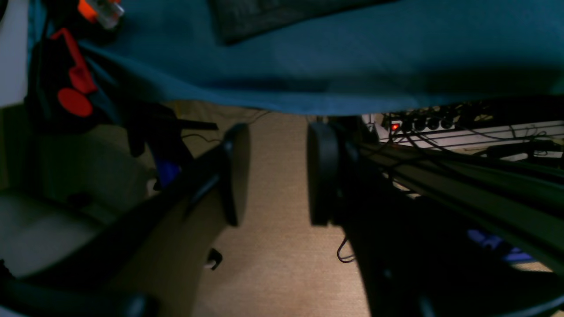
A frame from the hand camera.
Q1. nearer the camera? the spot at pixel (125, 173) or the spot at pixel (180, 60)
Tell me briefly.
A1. Should be the spot at pixel (180, 60).

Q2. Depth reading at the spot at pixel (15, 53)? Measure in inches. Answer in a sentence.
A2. I'd say 8.1 inches.

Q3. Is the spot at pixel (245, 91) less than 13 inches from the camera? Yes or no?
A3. Yes

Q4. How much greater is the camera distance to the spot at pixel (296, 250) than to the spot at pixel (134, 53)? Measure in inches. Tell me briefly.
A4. Close to 30.8 inches.

